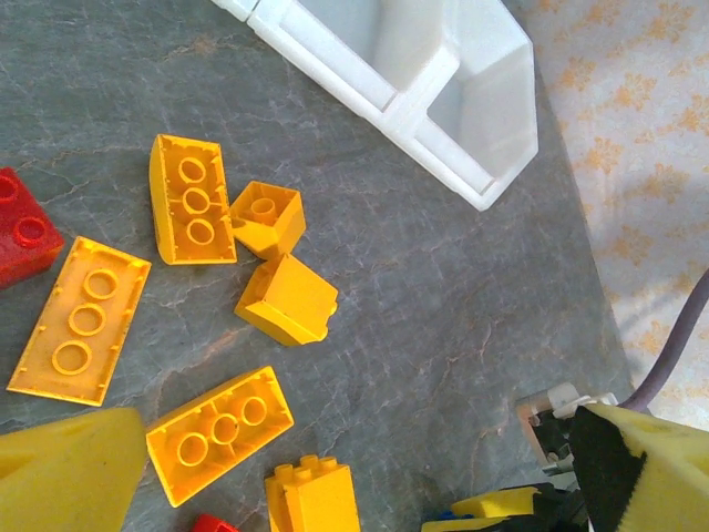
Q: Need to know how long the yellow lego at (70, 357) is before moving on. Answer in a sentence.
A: At full length, the yellow lego at (70, 357) measures close to 6.3cm.
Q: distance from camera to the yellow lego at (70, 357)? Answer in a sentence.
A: The z-distance from the camera to the yellow lego at (70, 357) is 17.0cm.
